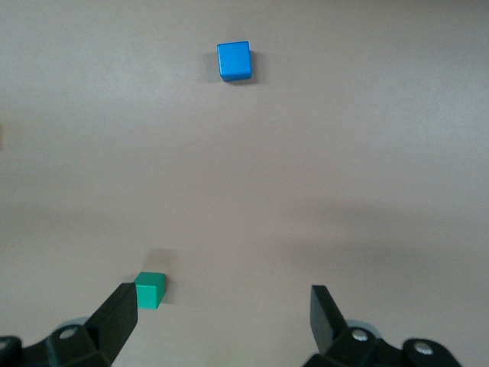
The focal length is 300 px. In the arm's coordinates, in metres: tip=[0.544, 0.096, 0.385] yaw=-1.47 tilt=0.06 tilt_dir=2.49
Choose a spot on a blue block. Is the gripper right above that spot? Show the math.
Blue block: at (233, 55)
Where the gripper would land: (246, 183)
Offset right in the image: about -0.017 m
Offset up in the image: about 0.213 m
Image right, in the arm's axes = (cos(yaw), sin(yaw)) = (cos(-1.47), sin(-1.47)) = (0.101, -0.995)
Image up, in the arm's axes = (-sin(yaw), cos(yaw)) = (0.995, 0.101)
Move = offset right * image right + offset up * image up = -0.017 * (0.101, -0.995) + 0.213 * (0.995, 0.101) = (0.210, 0.038) m
Target = tip + move = (0.544, 0.096) + (0.210, 0.038) = (0.754, 0.134) m
Length of the move = sqrt(0.210^2 + 0.038^2) = 0.213 m
Lined up (within 0.02 m)? 0.213 >= 0.02, so no
